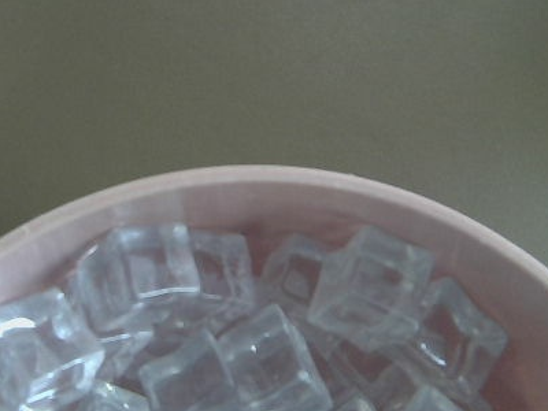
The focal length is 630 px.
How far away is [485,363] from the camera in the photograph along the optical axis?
17.4 cm

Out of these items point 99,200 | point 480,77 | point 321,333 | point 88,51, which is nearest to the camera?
point 99,200

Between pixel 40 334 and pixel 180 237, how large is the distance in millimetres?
42

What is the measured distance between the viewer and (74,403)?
0.170 meters

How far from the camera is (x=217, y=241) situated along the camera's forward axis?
0.574 ft

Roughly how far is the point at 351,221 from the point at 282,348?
0.042m

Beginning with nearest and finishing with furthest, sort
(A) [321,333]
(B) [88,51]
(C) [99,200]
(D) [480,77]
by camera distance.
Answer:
(C) [99,200]
(A) [321,333]
(B) [88,51]
(D) [480,77]

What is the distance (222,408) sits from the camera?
0.177 m

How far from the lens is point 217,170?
133mm

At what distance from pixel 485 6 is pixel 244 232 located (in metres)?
0.144

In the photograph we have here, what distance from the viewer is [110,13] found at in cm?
23.1

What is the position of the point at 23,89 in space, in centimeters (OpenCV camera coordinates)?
(-9.2, -4.3, 22.5)

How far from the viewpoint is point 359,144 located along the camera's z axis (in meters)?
0.241

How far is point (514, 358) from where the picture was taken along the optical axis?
0.175 meters

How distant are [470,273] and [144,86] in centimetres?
13.4

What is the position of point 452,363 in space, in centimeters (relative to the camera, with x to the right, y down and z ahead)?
(4.6, 4.1, 17.3)

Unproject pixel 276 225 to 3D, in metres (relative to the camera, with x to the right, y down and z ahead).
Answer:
(0.000, 0.005, 0.174)

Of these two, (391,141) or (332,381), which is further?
(391,141)

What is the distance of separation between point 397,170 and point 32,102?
5.46 inches

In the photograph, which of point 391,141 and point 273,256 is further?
point 391,141

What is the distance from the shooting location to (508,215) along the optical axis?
248mm

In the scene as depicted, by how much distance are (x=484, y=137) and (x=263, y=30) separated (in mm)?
93

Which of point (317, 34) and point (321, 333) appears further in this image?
point (317, 34)
